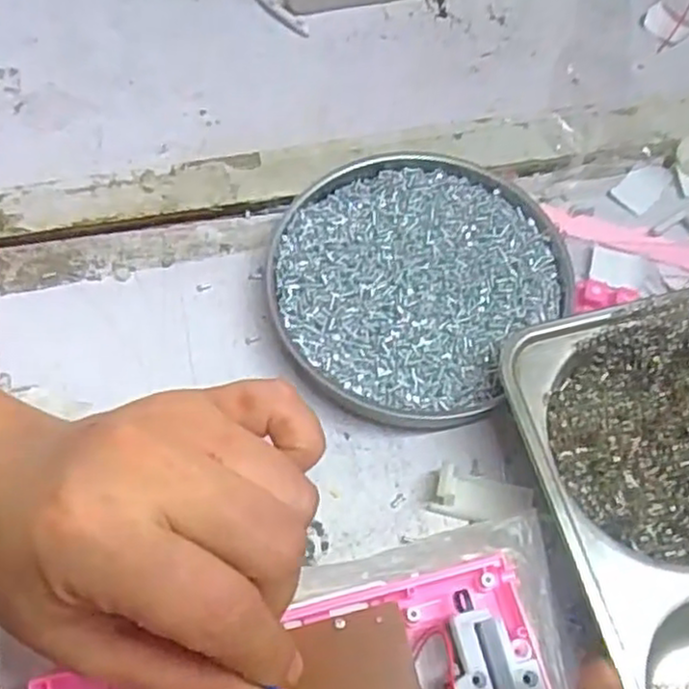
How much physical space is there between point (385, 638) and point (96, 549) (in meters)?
0.11

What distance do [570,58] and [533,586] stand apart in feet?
1.00

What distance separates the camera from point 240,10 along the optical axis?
437 mm

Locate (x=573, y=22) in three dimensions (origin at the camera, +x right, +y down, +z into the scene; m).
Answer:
(0.135, -0.190, 0.435)

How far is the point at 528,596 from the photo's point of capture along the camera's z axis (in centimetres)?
25.9

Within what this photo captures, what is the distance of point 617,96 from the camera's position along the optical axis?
411 mm

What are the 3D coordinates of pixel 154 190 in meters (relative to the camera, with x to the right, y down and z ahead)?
(-0.094, -0.077, 0.372)

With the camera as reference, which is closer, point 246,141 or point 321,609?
point 321,609

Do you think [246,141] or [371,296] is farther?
[246,141]

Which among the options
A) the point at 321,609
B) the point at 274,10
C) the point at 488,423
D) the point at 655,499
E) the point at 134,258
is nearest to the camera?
the point at 321,609

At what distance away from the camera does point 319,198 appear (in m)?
0.35

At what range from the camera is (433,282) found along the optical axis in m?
0.34

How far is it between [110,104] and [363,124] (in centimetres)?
13.3

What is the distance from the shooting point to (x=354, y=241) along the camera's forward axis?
341mm

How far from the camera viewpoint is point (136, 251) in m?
0.36

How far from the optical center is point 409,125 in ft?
1.29

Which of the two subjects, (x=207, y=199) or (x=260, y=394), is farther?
(x=207, y=199)

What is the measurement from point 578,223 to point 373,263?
115mm

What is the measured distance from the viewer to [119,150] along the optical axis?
14.94 inches

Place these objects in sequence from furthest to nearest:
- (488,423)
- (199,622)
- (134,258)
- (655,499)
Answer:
(134,258)
(488,423)
(655,499)
(199,622)

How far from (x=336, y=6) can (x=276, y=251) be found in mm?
186

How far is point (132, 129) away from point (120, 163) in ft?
0.08

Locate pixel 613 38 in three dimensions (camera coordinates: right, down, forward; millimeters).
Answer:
(159, -181, 434)
